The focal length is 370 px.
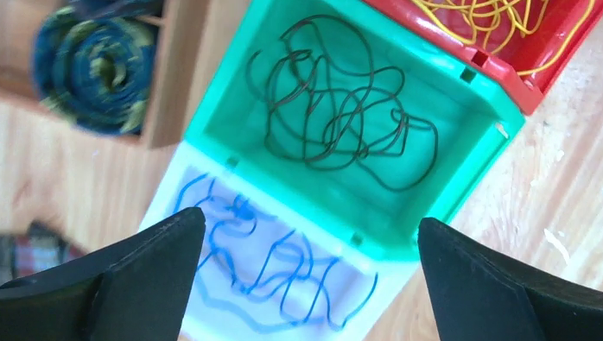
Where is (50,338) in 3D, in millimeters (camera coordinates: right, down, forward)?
(-43, 29, 65)

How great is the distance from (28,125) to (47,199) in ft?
0.229

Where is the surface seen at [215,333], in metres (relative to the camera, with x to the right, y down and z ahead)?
(-0.060, 0.114, 0.261)

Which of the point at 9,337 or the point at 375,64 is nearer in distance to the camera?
the point at 9,337

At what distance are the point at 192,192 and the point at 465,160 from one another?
0.181 meters

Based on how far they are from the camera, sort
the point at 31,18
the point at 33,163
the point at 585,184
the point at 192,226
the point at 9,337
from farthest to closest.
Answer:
the point at 33,163
the point at 31,18
the point at 585,184
the point at 192,226
the point at 9,337

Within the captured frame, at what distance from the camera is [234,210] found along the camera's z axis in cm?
31.6

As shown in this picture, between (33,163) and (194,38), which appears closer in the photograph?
(194,38)

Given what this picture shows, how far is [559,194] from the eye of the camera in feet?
0.888

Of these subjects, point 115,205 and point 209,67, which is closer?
point 209,67

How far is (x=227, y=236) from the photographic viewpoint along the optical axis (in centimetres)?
32.2

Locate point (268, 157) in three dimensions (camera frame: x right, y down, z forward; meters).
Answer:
(-0.022, -0.009, 0.253)

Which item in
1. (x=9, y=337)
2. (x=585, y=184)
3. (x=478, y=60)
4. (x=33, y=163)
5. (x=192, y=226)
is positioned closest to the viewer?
(x=9, y=337)

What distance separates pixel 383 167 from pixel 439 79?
8.5cm

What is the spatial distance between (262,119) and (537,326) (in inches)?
9.78

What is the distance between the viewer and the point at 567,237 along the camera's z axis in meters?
0.275

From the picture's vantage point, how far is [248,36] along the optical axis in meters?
0.213

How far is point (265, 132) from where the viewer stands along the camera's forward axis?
0.293 meters

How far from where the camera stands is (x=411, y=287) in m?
0.306

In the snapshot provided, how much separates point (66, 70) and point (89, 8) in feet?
0.210

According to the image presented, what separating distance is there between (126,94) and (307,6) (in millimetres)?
148

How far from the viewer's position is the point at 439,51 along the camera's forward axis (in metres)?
0.196

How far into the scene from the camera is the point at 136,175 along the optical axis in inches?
13.06
